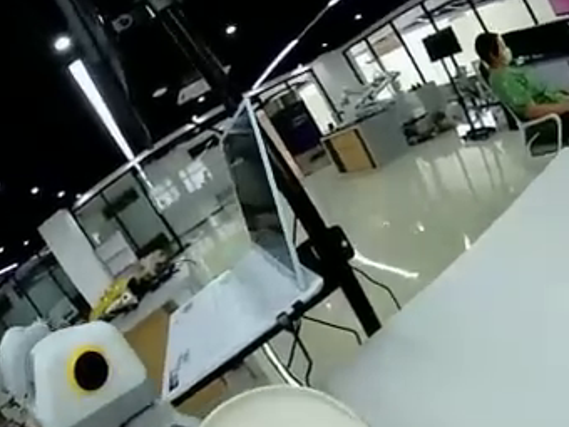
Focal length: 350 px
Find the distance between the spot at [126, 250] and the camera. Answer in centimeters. It's 541 centimeters away.
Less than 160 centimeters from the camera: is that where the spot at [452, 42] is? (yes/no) No
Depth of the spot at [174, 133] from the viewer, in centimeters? Estimated at 574 centimeters.
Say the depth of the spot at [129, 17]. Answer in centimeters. The depth is 50 centimeters.
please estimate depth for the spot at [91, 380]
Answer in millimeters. That's 158 millimeters.
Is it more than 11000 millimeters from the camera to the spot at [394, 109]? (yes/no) No
